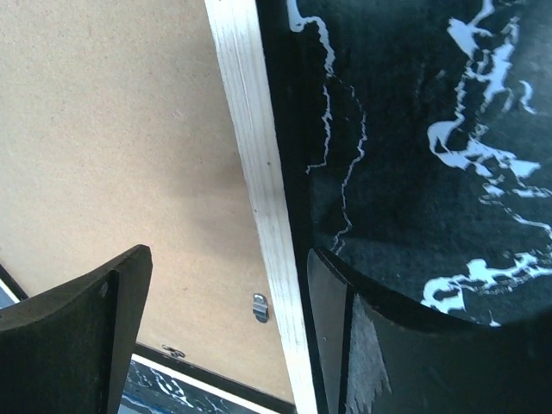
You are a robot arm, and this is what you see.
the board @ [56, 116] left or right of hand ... left
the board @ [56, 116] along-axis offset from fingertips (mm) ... 70
